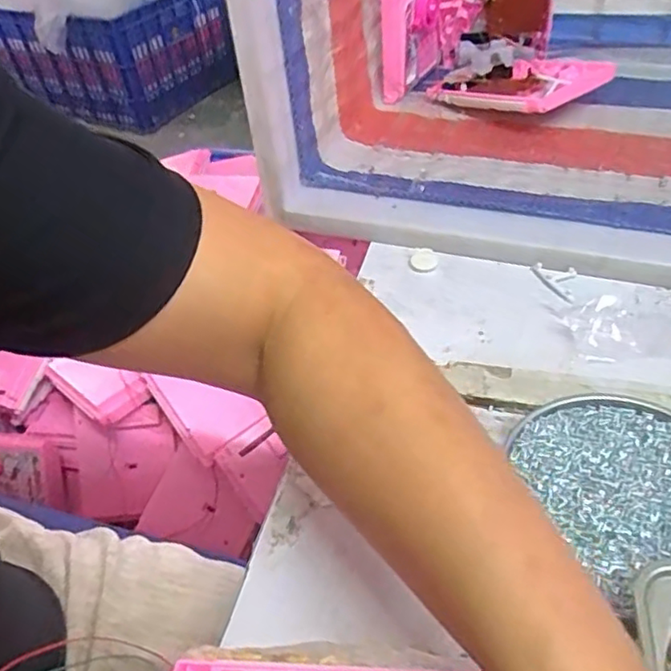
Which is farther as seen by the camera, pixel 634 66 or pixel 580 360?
pixel 634 66

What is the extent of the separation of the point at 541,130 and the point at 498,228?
199 mm

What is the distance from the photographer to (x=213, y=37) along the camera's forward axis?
2395 millimetres

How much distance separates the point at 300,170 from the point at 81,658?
0.421m

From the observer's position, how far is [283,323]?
280mm

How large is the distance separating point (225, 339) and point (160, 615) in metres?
0.220

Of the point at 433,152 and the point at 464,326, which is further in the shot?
the point at 433,152

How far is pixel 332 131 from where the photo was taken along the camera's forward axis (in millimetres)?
659

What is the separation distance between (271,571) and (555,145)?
50.0cm

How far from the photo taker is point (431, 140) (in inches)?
25.93

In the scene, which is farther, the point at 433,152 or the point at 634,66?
the point at 634,66

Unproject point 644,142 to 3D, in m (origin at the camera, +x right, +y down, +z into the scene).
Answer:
(0.317, -0.199, 0.626)

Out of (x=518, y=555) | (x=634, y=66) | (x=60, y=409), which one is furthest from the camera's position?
(x=60, y=409)

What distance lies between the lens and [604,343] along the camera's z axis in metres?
0.447

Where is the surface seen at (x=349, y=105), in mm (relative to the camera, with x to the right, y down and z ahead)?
(16, -261, 695)

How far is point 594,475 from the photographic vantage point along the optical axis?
37.0 centimetres

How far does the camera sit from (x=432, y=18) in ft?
2.298

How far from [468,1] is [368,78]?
0.529 ft

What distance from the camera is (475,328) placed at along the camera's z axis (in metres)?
0.476

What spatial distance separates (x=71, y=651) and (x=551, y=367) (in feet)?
1.166

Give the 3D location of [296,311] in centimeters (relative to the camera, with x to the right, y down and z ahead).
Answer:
(-1.7, -1.1, 27.9)

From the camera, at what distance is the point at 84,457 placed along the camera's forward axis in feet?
2.728

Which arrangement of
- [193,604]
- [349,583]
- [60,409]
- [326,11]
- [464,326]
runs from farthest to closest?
[60,409]
[326,11]
[464,326]
[193,604]
[349,583]
